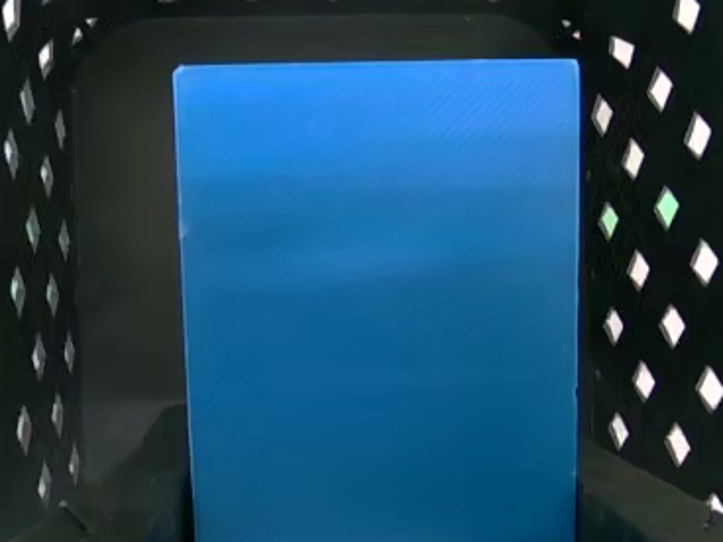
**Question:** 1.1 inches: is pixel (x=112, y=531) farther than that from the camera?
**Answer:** yes

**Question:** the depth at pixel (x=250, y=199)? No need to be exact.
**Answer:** approximately 3 inches

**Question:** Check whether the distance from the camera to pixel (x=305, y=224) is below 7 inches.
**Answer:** yes

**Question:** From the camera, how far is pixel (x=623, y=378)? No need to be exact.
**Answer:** approximately 7 inches

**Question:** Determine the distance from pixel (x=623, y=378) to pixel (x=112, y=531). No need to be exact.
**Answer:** approximately 5 inches

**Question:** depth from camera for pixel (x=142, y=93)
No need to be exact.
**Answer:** approximately 7 inches

